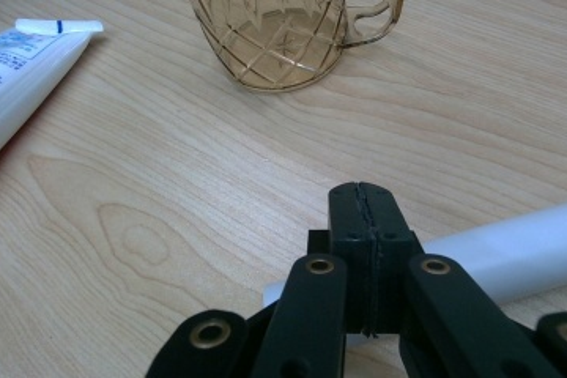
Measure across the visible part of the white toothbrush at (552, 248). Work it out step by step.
Physical size ≈ 2.6 cm
Edge pixels: (542, 209), (562, 284)
Size in the image = √((562 − 542)² + (284 − 209)²) = 78 px
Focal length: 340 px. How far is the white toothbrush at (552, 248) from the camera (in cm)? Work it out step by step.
Depth = focal length × physical size ÷ size in the image = 340 × 2.6 ÷ 78 = 11.3 cm
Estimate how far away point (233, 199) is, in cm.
14.7
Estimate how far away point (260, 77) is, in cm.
16.5
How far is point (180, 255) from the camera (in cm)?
13.6
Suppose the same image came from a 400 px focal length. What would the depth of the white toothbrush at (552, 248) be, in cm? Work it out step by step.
Depth = focal length × physical size ÷ size in the image = 400 × 2.6 ÷ 78 = 13.3 cm
